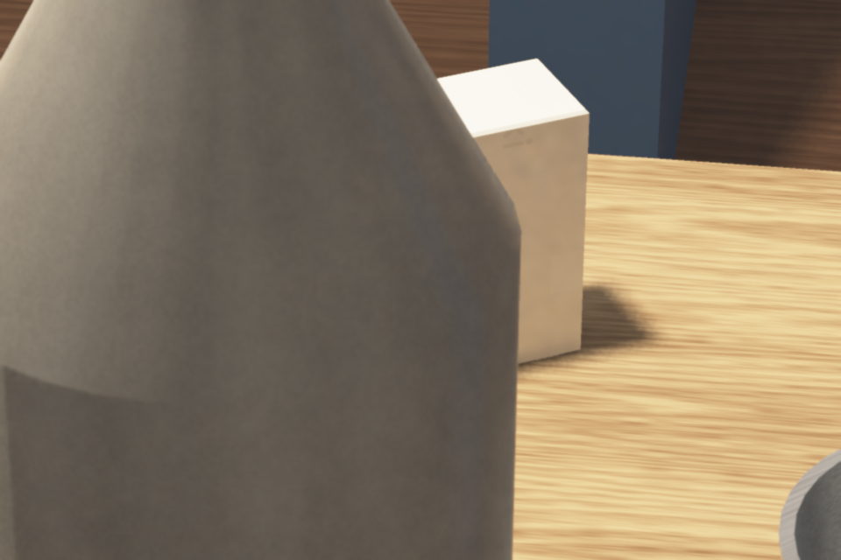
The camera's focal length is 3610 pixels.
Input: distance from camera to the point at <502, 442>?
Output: 52.1 centimeters
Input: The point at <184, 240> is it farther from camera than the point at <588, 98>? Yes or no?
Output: no
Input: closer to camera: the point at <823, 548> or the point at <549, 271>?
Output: the point at <823, 548>
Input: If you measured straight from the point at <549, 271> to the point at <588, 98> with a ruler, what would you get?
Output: 107.7 centimeters
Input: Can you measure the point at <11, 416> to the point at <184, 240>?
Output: 3.7 centimeters
